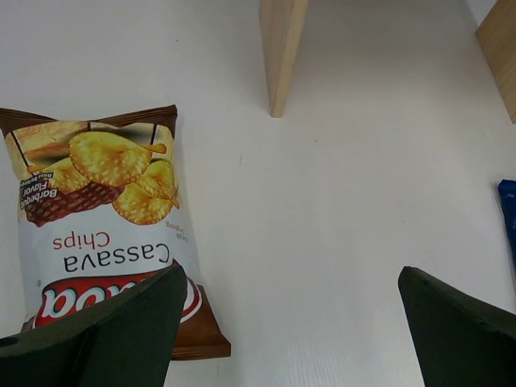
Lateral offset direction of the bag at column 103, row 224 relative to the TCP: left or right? Left.
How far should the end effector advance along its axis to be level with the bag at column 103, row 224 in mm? 125 millimetres.
